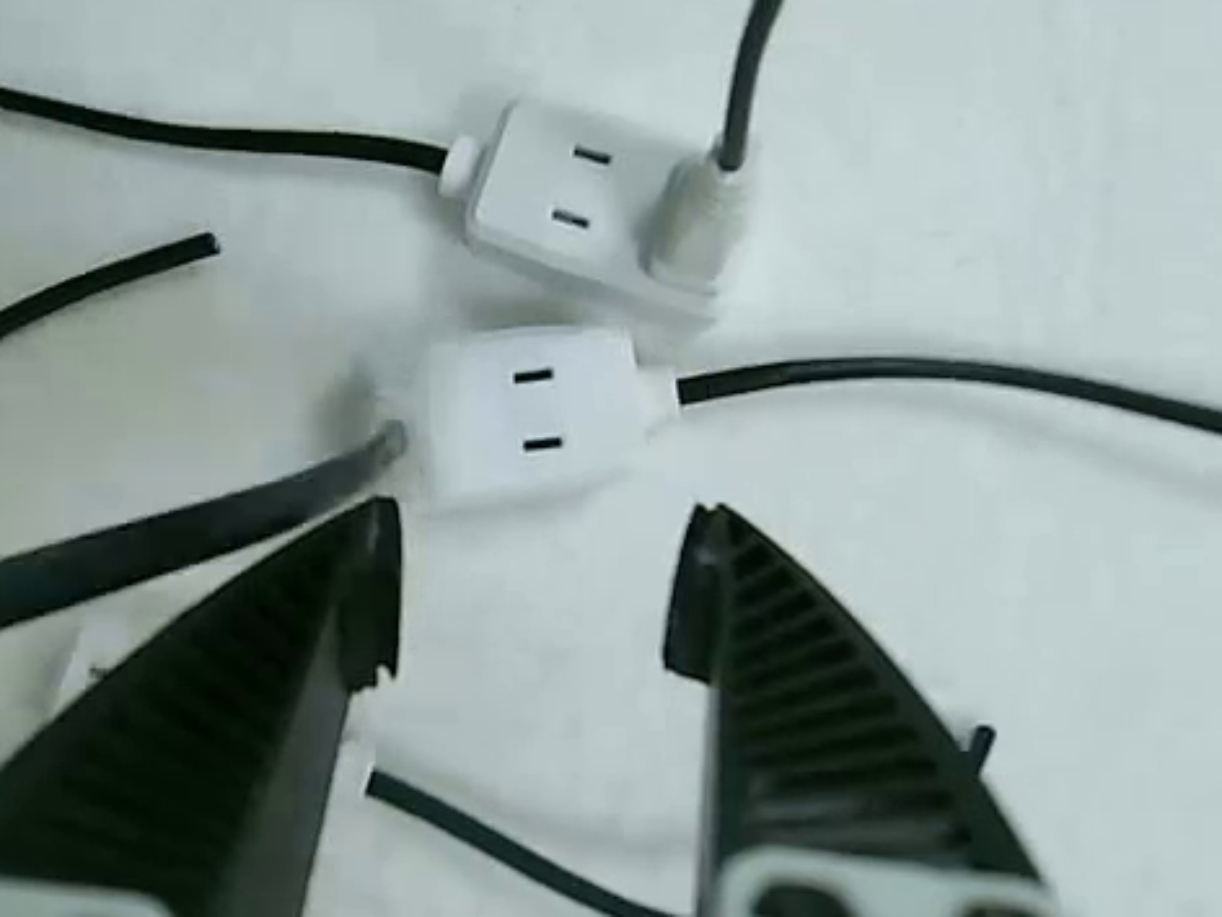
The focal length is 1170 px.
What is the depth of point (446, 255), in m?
0.23
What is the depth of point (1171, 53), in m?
0.22
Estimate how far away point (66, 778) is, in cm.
9.0
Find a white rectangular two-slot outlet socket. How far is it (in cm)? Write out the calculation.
Pixel: (532, 415)
Opposite edges: (532, 327), (556, 494)
Size in pixels = sqrt((556 - 532)^2 + (494 - 327)^2) = 169 px
True size: about 2.9 cm
Depth = focal length * true size / size in pixels = 1170 * 2.9 / 169 = 20.1 cm
